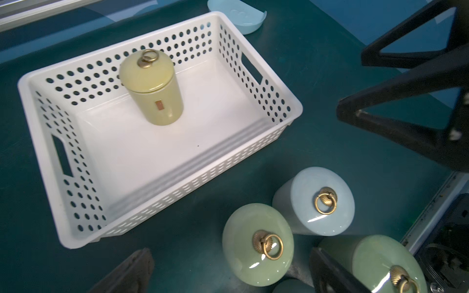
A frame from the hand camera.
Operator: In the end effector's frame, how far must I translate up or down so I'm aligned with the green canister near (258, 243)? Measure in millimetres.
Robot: In the gripper's own frame, the vertical correction needed to align with the green canister near (258, 243) is 61 millimetres down.
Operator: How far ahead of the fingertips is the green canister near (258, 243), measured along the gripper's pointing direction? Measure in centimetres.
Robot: 5.2 centimetres ahead.
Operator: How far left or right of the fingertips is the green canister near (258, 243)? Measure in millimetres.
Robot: 27 millimetres right to line up with the green canister near (258, 243).
